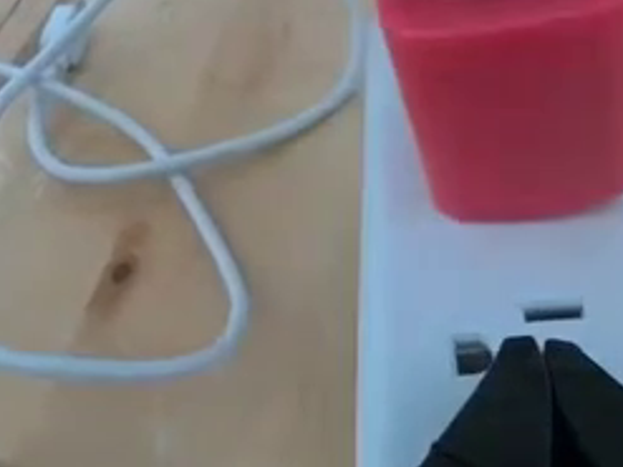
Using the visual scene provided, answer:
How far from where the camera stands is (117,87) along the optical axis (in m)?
0.198

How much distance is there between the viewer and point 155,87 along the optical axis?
0.197 meters

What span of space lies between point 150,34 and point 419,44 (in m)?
0.116

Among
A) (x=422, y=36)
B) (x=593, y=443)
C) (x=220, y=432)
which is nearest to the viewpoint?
(x=593, y=443)

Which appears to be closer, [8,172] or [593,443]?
[593,443]

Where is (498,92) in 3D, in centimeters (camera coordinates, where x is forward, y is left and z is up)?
(10.9, -2.6, 1.9)

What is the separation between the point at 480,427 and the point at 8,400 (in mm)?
103

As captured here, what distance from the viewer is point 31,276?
0.169 m

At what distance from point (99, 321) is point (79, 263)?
0.015 metres

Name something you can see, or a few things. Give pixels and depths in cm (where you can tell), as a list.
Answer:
- white USB cable [54,165]
- white power strip [510,266]: 11.7 cm
- red charger cube [510,51]

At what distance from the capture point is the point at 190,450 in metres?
0.142

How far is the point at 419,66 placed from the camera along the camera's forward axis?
0.355 feet

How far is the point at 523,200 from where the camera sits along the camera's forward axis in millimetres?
120

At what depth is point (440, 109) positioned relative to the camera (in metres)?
0.112

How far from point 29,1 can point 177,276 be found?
3.77 inches

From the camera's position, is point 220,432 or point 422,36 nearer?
point 422,36

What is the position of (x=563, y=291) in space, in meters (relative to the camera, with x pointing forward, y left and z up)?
(0.112, -0.036, -0.008)

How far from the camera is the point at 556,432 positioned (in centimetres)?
8.1
